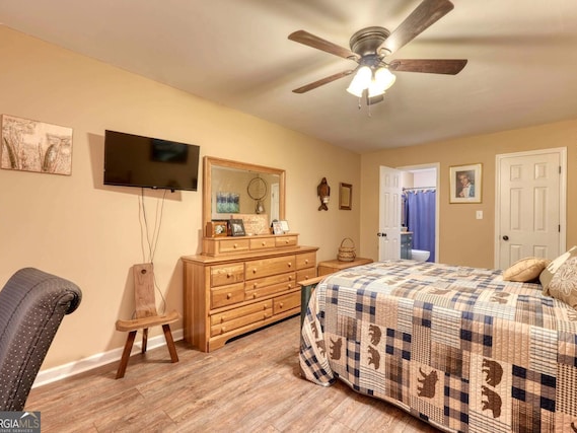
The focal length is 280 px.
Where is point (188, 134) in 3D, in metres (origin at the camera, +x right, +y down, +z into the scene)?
(-0.99, -0.82, 2.86)

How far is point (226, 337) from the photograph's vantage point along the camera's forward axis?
268 cm

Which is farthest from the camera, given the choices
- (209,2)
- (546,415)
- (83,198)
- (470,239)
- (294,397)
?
(470,239)

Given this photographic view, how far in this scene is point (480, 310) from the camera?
4.74 feet

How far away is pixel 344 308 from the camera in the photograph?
6.33ft

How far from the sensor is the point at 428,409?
61.2 inches

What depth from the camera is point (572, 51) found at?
1.90 m

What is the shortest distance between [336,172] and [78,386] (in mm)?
3974

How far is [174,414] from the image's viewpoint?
5.80ft

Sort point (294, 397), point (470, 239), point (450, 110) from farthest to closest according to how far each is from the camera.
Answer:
point (470, 239), point (450, 110), point (294, 397)

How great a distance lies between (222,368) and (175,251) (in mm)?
1153

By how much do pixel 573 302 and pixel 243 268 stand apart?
2402mm

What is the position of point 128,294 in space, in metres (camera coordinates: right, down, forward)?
(-1.37, 0.67, 2.51)

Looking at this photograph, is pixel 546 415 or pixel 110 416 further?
pixel 110 416

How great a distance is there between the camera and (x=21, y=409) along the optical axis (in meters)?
0.87

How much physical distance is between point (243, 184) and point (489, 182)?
11.0ft

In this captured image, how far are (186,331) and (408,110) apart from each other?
127 inches

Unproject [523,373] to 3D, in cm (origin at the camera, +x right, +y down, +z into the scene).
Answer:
(110, 73, 128)

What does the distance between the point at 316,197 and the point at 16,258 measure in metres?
3.30

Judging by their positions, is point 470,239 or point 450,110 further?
point 470,239

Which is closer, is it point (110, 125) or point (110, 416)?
point (110, 416)

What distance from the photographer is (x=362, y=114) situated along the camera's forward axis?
10.5 feet

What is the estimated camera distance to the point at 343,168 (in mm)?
4838
